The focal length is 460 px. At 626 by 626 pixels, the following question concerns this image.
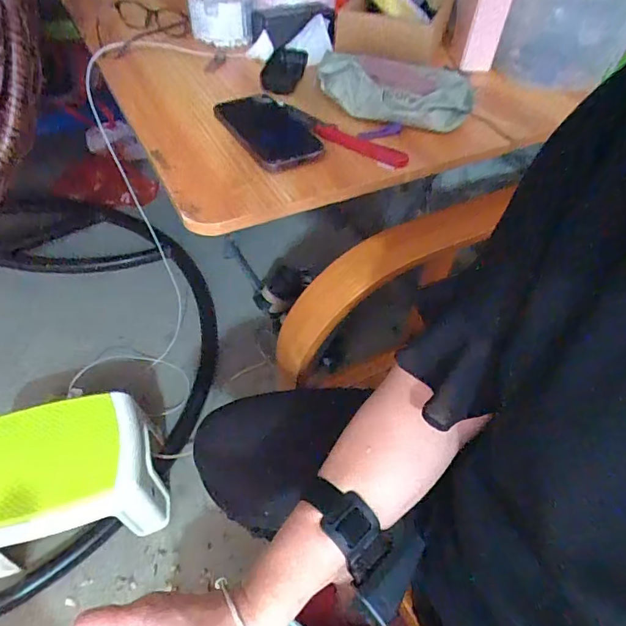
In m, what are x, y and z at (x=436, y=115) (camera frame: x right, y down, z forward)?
(0.156, -0.249, 0.580)

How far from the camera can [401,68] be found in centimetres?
63.3

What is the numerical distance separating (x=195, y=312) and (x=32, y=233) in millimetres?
578

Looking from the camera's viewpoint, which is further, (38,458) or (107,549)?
(107,549)

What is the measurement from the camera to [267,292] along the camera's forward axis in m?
1.132

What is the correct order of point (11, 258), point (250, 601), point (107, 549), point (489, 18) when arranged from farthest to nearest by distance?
point (11, 258), point (107, 549), point (489, 18), point (250, 601)

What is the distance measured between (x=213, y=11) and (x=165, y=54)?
0.322 ft

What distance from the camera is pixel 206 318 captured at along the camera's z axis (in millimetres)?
1189

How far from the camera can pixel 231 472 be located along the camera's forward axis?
55.1cm

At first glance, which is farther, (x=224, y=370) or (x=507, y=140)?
(x=224, y=370)

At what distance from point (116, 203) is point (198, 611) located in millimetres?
1459

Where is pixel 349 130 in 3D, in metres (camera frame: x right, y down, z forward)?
(0.046, -0.231, 0.584)

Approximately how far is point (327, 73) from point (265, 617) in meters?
0.595

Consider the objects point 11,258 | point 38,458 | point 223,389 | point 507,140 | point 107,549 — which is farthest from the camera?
point 11,258

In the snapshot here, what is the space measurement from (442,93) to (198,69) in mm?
369

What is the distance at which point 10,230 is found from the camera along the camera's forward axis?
131.4cm

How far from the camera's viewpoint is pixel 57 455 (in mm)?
766

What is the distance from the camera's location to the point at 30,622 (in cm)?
77.9

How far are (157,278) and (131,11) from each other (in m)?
0.689

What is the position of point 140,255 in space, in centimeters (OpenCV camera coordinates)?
(-51.1, -16.9, 136.3)

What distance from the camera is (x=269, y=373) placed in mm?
1102

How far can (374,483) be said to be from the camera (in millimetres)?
348
